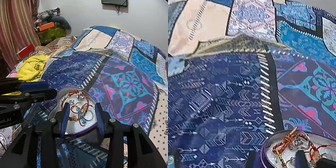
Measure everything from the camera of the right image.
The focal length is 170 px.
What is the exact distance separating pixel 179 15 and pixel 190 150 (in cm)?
45.3

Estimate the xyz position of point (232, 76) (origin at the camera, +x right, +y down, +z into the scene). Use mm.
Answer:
(-28, -11, 241)

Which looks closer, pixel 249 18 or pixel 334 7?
pixel 249 18

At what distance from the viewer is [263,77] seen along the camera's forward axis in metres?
0.257

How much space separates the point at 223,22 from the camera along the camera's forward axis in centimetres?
54.8

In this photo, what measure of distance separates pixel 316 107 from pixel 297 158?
156mm

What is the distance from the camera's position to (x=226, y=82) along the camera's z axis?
0.761 feet

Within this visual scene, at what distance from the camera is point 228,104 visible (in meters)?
0.218

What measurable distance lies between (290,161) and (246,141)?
5.6 cm

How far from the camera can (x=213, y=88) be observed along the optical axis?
8.79 inches

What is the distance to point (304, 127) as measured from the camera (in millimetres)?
215

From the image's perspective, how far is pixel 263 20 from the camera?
589 mm

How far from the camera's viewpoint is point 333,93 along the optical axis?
25.7 cm

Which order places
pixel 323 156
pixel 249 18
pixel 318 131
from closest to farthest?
pixel 323 156 < pixel 318 131 < pixel 249 18

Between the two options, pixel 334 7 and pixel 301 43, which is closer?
pixel 301 43

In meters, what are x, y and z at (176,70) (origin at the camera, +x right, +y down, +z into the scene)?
(-0.133, -0.028, 0.277)

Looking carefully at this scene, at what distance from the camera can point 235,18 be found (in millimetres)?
574

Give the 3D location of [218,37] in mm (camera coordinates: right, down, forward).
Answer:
(-101, -139, 484)

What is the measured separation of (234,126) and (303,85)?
130mm

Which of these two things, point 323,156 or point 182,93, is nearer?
point 323,156

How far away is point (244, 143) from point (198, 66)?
14.7 cm

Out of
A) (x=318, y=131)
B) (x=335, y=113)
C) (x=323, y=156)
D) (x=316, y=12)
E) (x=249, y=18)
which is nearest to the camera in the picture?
(x=323, y=156)

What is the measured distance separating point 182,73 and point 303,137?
0.689ft
